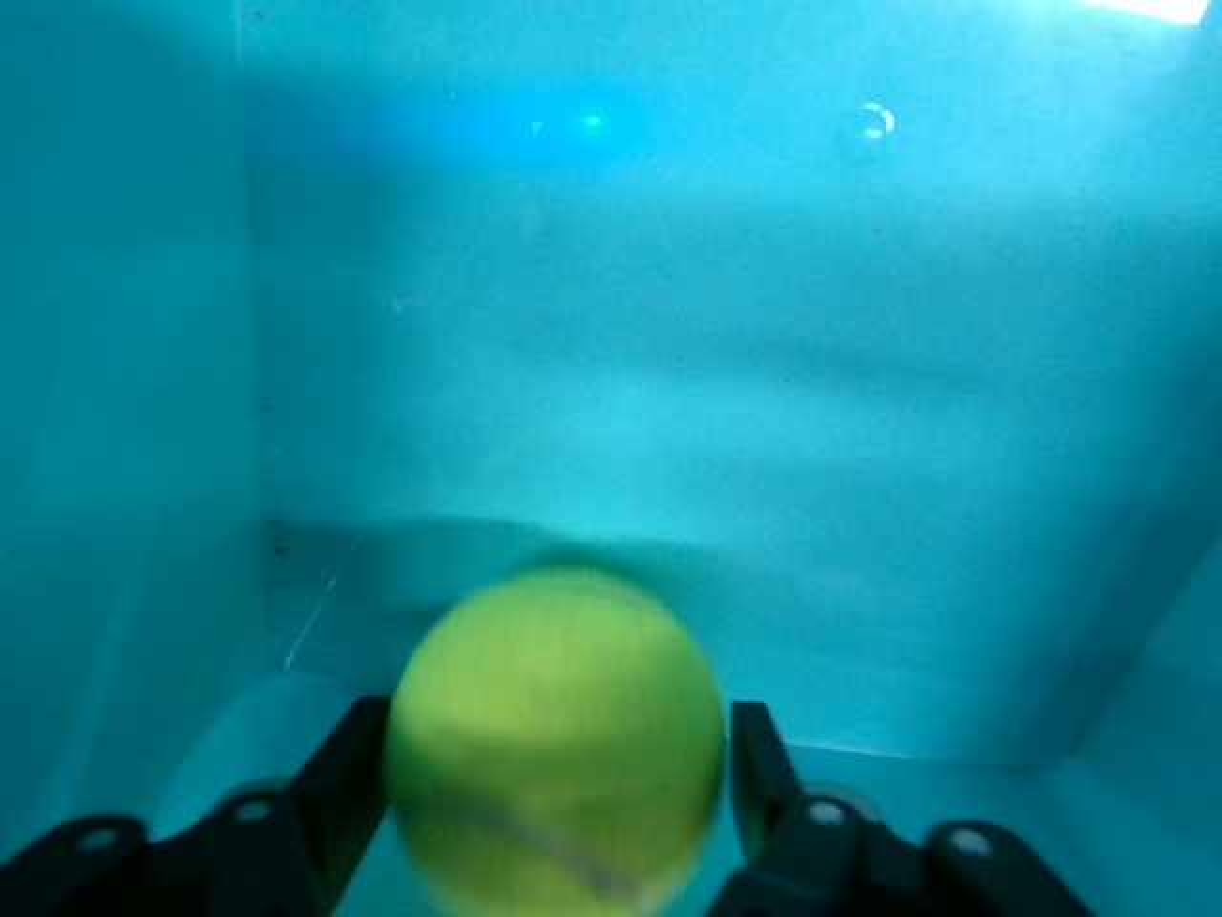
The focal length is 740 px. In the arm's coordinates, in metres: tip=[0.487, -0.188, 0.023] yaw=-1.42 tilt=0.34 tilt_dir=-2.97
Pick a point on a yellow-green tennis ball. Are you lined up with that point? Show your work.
Yellow-green tennis ball: at (554, 753)
Where the gripper would land: (571, 649)
Offset right in the image: about 0.000 m
Offset up in the image: about 0.023 m (as if seen from straight overhead; perspective puts the point's pixel below the landing spot)
Image right, in the arm's axes = (cos(yaw), sin(yaw)) = (cos(-1.42), sin(-1.42)) = (0.150, -0.989)
Image up, in the arm's axes = (-sin(yaw), cos(yaw)) = (0.989, 0.150)
Move = offset right * image right + offset up * image up = 0.000 * (0.150, -0.989) + 0.023 * (0.989, 0.150) = (0.023, 0.003) m
Target = tip + move = (0.487, -0.188) + (0.023, 0.003) = (0.510, -0.185) m
Distance to move = sqrt(0.023^2 + 0.003^2) = 0.023 m
Lined up (within 0.02 m)? 0.023 >= 0.02, so no
